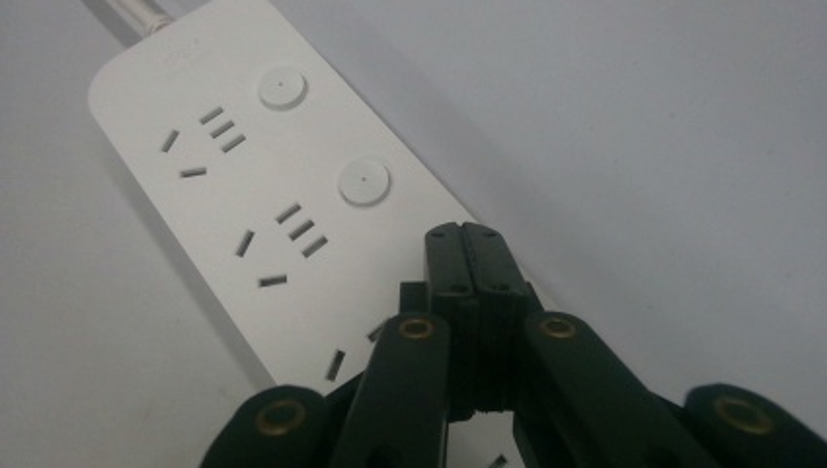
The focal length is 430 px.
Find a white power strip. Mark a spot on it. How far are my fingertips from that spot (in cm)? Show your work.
Where the fingertips would meet: at (446, 258), depth: about 11.2 cm
White power strip: at (299, 201), depth: about 11.9 cm
Forward = object depth - fingertip depth = 11.9 - 11.2 = 0.7 cm
Right of the fingertips: about -4.1 cm
Down from the fingertips: about -1.5 cm
Distance = sqrt(forward^2 + right^2 + down^2) = sqrt(0.7^2 + (-4.1)^2 + (-1.5)^2) = 4.4 cm
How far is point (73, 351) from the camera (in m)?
0.136
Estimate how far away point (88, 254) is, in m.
0.147
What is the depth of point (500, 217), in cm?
15.0
